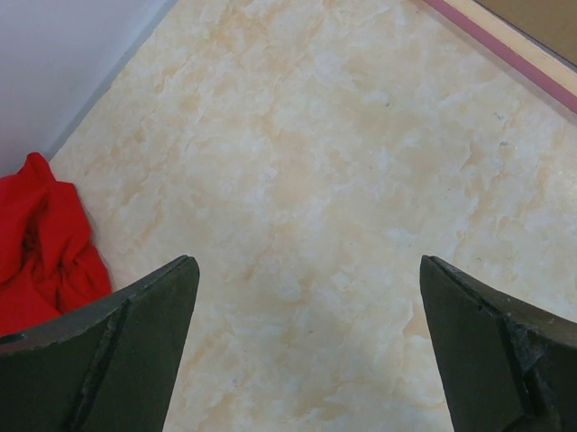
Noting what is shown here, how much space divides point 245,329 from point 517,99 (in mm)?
323

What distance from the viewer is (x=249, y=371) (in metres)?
0.37

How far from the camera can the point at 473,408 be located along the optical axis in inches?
3.95

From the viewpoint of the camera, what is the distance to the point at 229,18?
0.45m

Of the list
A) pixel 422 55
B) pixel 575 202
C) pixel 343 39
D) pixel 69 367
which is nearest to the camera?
pixel 69 367

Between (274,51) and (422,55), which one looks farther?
(274,51)

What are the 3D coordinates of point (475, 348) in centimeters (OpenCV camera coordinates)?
(4.9, 3.5, 9.9)

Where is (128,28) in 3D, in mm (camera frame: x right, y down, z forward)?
(-201, -237, 497)

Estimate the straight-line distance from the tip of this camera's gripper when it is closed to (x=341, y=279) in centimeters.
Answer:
21.2

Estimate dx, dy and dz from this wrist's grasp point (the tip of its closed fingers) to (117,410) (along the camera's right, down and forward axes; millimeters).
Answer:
(-46, 25, -59)

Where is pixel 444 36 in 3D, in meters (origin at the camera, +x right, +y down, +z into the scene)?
(0.148, -0.170, 0.359)

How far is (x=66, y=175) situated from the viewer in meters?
0.50

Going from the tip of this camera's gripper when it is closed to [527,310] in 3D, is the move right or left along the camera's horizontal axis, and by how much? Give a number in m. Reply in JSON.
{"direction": "right", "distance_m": 0.051}

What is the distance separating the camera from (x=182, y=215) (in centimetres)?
42.6

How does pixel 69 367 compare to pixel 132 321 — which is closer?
pixel 69 367

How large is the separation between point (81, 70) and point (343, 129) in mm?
349

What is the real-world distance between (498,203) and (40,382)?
1.099 ft

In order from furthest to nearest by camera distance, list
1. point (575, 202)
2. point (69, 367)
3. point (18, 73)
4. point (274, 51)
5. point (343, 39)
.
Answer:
point (18, 73) > point (274, 51) > point (343, 39) > point (575, 202) > point (69, 367)

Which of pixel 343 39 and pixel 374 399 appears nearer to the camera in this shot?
pixel 374 399

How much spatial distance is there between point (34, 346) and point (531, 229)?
1.109ft

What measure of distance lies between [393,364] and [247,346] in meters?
0.14

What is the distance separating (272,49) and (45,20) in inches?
9.88

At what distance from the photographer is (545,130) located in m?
0.31

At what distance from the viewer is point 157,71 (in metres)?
0.48

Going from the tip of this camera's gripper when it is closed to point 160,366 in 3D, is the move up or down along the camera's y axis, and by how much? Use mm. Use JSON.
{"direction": "down", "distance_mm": 25}

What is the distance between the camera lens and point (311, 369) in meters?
0.35

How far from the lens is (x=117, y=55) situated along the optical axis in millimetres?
503
